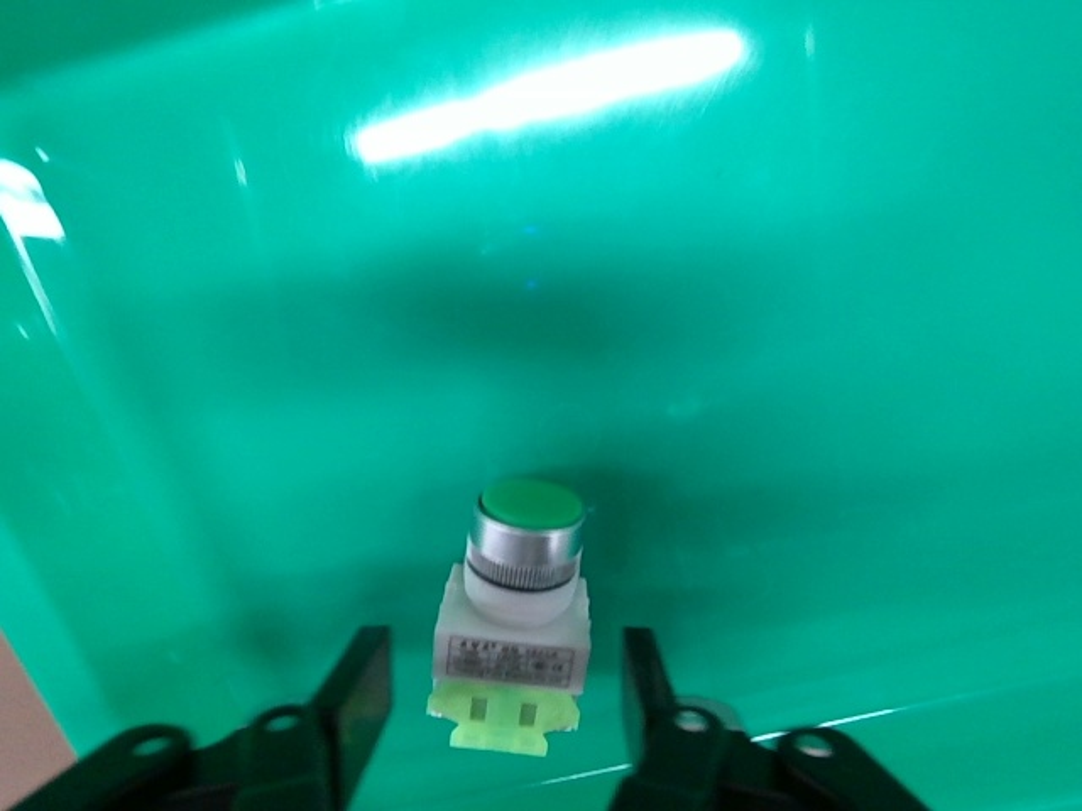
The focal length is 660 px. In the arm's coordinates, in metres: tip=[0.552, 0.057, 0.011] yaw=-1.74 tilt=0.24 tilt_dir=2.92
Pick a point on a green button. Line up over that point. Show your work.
Green button: at (526, 595)
Where the gripper would land: (505, 660)
Gap right in the image ≈ 0.007 m
Gap up in the image ≈ 0.026 m
Image right, in the arm's axes = (cos(yaw), sin(yaw)) = (cos(-1.74), sin(-1.74)) = (-0.168, -0.986)
Image up, in the arm's axes = (-sin(yaw), cos(yaw)) = (0.986, -0.168)
Move = gap right × image right + gap up × image up = 0.007 × (-0.168, -0.986) + 0.026 × (0.986, -0.168) = (0.024, -0.011) m
New position = tip + move = (0.552, 0.057) + (0.024, -0.011) = (0.576, 0.046) m
Distance to move = √(0.024² + (-0.011)²) = 0.026 m
Lined up before the move (within 0.02 m)? 0.026 ≥ 0.02, so no
